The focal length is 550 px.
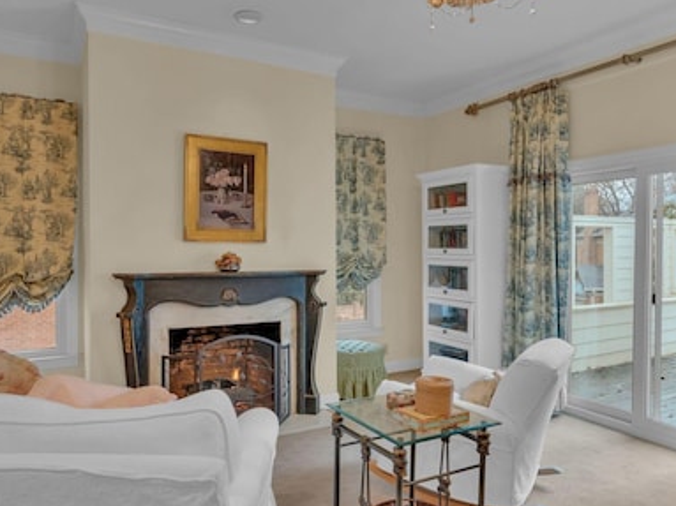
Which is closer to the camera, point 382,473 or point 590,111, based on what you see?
point 382,473

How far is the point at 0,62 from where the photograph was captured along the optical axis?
12.8ft

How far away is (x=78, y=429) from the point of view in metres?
1.49

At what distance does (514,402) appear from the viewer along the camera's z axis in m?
2.65

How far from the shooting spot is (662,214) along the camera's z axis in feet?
12.6

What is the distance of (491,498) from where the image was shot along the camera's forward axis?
2.75 meters

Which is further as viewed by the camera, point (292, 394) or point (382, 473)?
point (292, 394)

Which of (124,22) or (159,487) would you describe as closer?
(159,487)

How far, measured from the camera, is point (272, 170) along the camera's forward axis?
14.1 ft

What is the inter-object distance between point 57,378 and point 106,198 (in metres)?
1.65

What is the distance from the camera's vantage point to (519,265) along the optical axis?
4607mm

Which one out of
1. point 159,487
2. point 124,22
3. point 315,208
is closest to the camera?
point 159,487

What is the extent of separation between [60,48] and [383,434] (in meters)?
3.77

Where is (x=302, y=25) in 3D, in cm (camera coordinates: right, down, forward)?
(-25, -160, 385)

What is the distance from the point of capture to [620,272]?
13.5 feet

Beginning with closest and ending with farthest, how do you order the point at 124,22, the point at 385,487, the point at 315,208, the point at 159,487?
1. the point at 159,487
2. the point at 385,487
3. the point at 124,22
4. the point at 315,208

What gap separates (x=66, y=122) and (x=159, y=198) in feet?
3.16

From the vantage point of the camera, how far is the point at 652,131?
3855 millimetres

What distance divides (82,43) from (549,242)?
3811mm

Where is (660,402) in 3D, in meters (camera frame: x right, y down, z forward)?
(2.25, 1.05, 3.89)

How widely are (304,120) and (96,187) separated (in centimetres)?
168

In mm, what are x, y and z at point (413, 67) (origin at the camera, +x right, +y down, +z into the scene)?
(651, -1596, 4741)

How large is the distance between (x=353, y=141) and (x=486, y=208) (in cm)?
149
